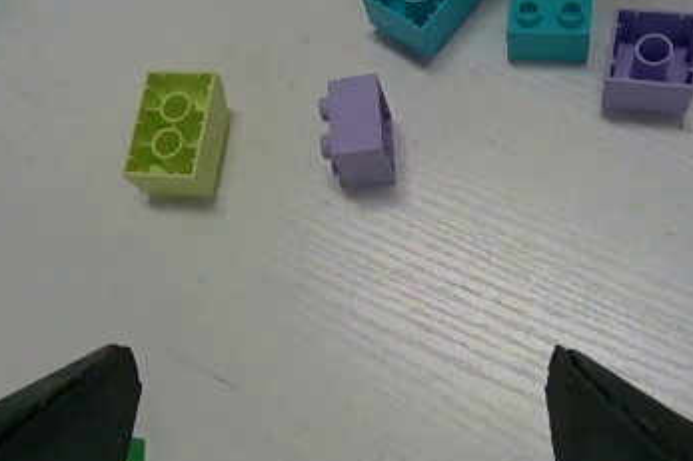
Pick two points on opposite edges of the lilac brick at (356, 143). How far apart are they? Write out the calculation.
Actual span ≈ 4.4 cm
Edge pixels: (351, 76), (361, 189)
Span in the image = √((361 - 351)² + (189 - 76)²) = 113 px
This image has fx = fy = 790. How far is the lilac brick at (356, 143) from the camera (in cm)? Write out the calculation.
Depth = focal length × actual span / span in the image = 790 × 4.4 / 113 = 30.8 cm
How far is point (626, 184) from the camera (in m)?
0.293
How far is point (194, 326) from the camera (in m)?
0.310
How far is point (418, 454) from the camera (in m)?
0.279
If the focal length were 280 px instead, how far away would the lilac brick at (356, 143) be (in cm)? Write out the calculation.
Depth = focal length × actual span / span in the image = 280 × 4.4 / 113 = 10.9 cm
